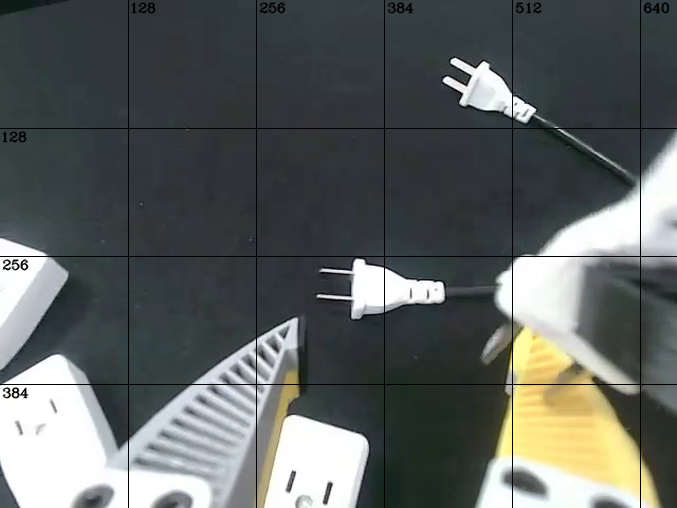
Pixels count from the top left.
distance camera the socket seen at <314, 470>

16.5 cm

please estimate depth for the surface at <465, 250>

23.6 cm

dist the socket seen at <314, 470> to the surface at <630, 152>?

24.5 cm

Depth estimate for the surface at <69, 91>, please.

31.2 cm

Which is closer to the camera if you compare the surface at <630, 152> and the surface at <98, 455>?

The surface at <98, 455>

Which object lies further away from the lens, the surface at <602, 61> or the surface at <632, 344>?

The surface at <602, 61>

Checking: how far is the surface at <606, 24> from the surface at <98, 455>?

41.0 cm

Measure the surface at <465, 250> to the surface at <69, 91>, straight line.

26.6 cm

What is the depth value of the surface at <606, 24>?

35.0 cm

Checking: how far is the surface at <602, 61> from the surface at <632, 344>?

31.6 cm

